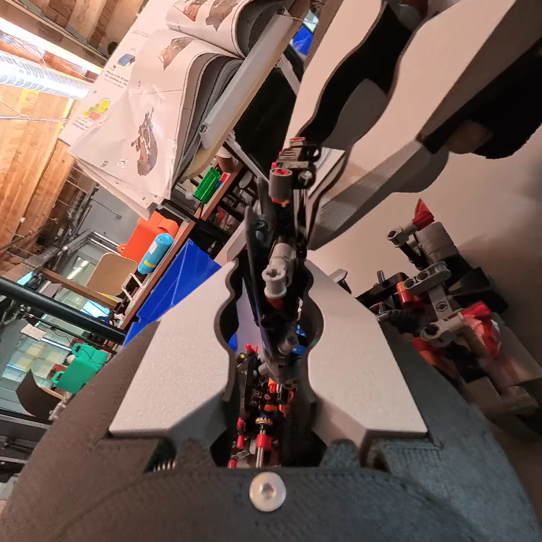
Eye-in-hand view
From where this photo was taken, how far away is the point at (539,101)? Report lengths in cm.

Depth: 10.8 cm.

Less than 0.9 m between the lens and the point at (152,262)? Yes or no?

no

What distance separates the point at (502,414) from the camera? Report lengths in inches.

Maybe 4.0 in.

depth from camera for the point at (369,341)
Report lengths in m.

The point at (369,341) sits about 0.084 m away.

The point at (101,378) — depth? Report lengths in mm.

72 mm.

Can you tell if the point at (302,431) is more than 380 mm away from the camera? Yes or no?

no

